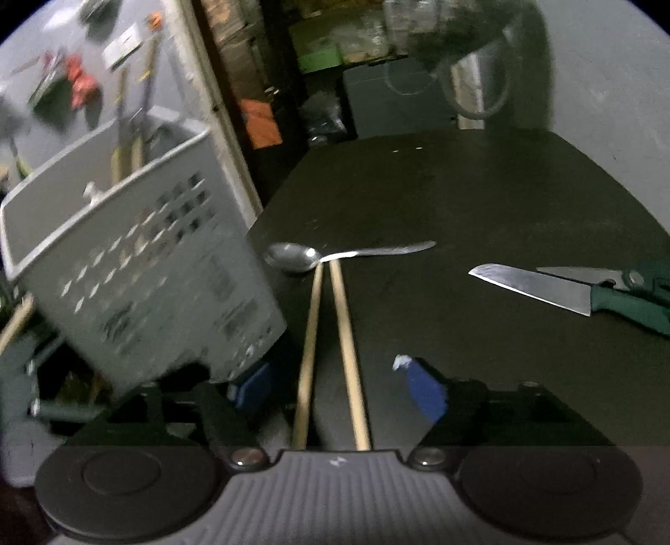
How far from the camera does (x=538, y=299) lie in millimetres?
183

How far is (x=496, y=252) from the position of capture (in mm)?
230

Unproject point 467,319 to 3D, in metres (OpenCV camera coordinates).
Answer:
(0.083, 0.017, 0.190)

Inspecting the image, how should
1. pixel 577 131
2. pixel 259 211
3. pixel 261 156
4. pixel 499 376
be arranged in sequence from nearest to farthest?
pixel 499 376
pixel 577 131
pixel 259 211
pixel 261 156

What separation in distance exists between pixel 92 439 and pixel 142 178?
0.370ft

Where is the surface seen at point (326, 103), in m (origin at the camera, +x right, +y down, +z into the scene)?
(-0.075, -1.088, 1.545)

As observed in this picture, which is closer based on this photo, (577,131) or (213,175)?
(213,175)

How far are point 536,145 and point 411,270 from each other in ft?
1.233

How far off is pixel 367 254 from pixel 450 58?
0.427 m

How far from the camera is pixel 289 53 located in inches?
54.63

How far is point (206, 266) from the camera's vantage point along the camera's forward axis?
157 mm

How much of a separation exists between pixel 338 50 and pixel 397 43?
145.1 cm

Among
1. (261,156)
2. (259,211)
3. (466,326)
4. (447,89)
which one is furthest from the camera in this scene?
(261,156)

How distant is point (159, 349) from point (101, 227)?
0.071 meters

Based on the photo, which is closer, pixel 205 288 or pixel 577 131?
pixel 205 288

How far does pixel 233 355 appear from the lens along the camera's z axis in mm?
186

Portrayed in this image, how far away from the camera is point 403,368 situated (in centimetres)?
17.6

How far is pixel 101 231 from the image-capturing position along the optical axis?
0.103m

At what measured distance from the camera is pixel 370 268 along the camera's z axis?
0.251 meters

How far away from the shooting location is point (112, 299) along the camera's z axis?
0.116 meters

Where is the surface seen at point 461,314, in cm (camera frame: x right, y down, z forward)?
(8.1, 1.4, 19.5)

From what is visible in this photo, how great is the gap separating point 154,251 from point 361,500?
0.138 metres
